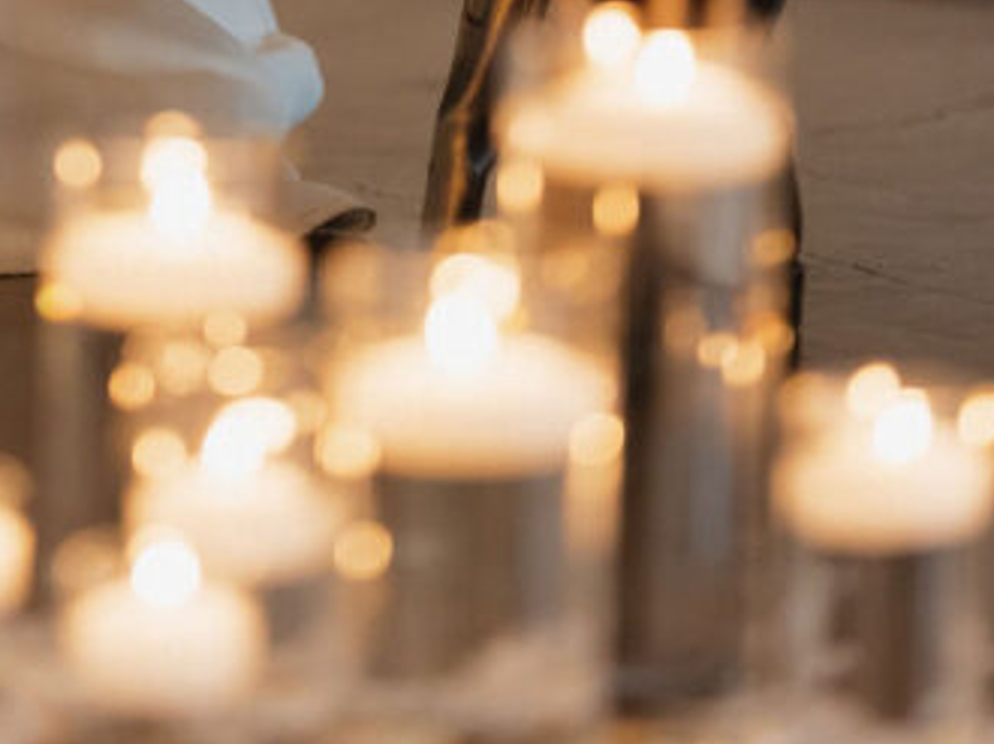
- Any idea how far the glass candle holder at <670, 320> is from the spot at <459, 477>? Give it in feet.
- 0.4 ft
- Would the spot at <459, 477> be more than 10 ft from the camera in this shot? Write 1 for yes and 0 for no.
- 0
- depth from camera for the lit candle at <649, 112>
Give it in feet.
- 7.3 ft
